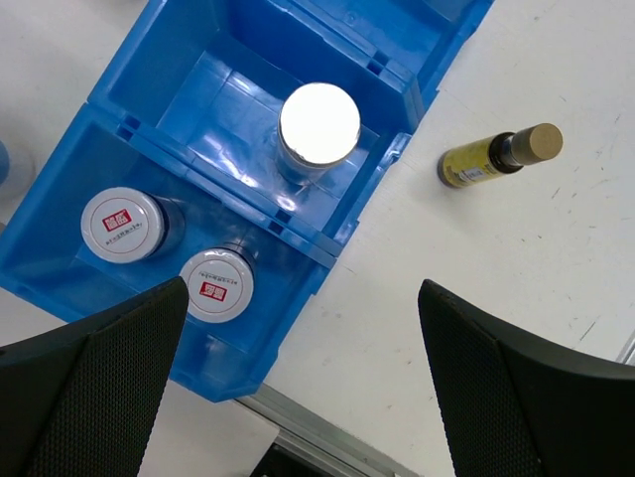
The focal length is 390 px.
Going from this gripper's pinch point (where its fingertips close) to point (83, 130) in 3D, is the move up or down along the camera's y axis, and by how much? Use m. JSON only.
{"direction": "up", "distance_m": 0.102}

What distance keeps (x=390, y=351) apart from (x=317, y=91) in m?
0.297

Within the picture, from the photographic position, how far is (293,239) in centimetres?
31.1

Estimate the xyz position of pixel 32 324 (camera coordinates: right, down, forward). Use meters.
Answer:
(-0.291, 0.081, 0.391)

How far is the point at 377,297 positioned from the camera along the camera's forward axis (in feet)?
1.430

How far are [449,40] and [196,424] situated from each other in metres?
0.480

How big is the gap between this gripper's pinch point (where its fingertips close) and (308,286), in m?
0.222

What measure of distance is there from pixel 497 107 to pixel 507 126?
0.024m

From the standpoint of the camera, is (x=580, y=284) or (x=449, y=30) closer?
(x=449, y=30)

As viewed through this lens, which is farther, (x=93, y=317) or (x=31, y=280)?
(x=31, y=280)

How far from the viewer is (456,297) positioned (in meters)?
0.122

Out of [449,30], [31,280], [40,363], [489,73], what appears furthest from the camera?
[489,73]

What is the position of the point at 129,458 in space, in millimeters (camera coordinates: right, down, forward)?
(-52, 59, 107)

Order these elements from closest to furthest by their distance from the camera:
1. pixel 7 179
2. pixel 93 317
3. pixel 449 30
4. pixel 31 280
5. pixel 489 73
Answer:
pixel 93 317 → pixel 31 280 → pixel 7 179 → pixel 449 30 → pixel 489 73

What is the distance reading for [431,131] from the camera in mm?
434

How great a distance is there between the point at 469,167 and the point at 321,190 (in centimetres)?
15.0

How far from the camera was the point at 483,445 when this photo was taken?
0.090 meters

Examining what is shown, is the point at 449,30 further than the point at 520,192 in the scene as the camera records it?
No

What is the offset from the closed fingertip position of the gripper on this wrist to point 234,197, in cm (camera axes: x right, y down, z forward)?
(-5.8, -5.3, 15.3)

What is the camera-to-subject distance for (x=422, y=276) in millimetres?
441

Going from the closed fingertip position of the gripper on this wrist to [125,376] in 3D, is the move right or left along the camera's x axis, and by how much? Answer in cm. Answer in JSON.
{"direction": "left", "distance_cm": 4.6}

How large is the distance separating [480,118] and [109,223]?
0.396 metres

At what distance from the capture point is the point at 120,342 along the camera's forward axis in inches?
3.99

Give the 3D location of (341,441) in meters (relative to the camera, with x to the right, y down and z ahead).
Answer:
(0.027, 0.224, 0.440)

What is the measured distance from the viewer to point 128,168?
0.386 metres

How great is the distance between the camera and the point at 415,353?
0.444 meters

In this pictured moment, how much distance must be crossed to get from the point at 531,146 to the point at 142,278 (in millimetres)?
379
